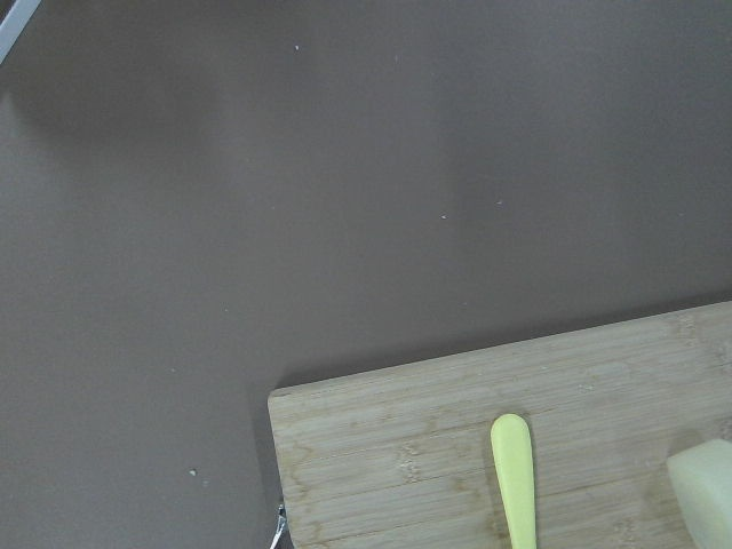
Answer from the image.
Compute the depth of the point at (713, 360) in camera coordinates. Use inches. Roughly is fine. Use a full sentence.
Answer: The distance from the camera to the point at (713, 360) is 12 in.
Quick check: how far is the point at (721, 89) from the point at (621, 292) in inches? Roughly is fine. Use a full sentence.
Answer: The distance from the point at (721, 89) to the point at (621, 292) is 6 in.
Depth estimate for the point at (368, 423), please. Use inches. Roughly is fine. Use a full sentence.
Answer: The estimated depth of the point at (368, 423) from the camera is 11 in.
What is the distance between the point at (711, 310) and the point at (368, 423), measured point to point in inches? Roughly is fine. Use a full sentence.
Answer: As the crow flies, the point at (711, 310) to the point at (368, 423) is 8 in.
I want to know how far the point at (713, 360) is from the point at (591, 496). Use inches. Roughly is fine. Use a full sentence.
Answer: A string stretched from the point at (713, 360) to the point at (591, 496) would measure 4 in.
